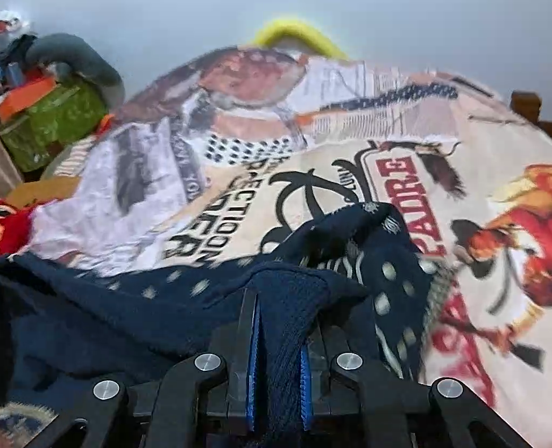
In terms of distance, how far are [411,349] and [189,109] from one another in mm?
477

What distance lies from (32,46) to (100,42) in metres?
0.35

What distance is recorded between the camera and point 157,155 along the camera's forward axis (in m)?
0.46

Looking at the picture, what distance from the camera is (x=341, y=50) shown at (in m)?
1.13

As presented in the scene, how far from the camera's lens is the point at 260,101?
47.7 cm

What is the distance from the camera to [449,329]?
197mm

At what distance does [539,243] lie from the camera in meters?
0.22

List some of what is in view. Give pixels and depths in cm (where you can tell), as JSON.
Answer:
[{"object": "printed bedspread", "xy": [514, 149], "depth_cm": 29.0}, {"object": "navy knit garment", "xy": [143, 310]}]

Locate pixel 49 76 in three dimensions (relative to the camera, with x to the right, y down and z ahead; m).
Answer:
(-1.035, -0.659, 1.131)

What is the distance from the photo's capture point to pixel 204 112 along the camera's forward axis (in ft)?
1.56

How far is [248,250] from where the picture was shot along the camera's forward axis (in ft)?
0.88

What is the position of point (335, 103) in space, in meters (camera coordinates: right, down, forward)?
(0.085, -0.171, 0.446)

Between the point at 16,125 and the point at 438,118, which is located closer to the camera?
the point at 438,118

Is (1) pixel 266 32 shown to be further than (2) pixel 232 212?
Yes

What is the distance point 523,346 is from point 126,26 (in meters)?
1.63

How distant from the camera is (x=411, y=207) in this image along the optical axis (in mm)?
273

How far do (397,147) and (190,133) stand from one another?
0.962ft

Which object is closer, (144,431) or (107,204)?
(144,431)
